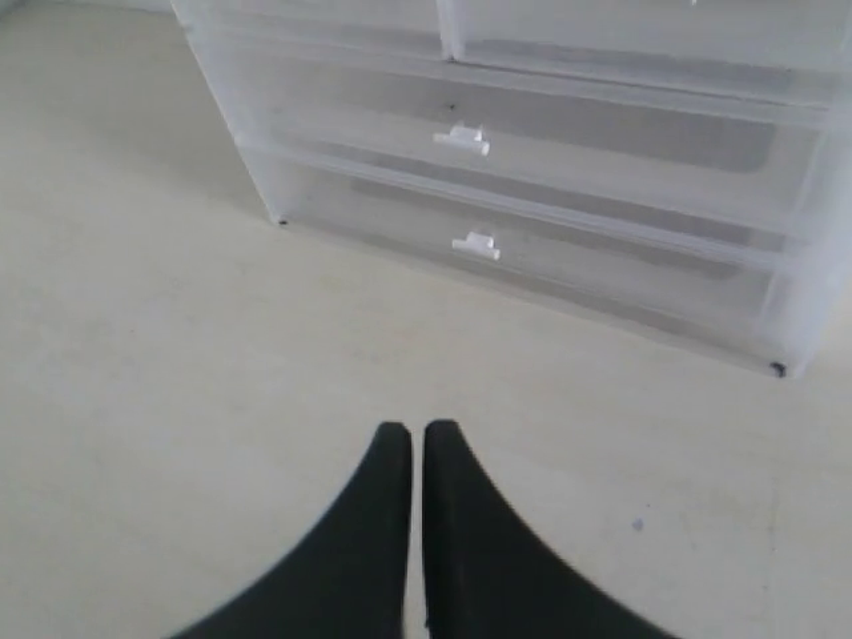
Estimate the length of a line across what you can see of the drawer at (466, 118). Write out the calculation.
Real size ≈ 33.1 cm
Opposite edges: (205, 71), (804, 179)
Apparent size = √((804 - 205)² + (179 - 71)²) = 609 px
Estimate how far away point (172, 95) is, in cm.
67.2
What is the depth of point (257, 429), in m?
0.38
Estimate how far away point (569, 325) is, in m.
0.39
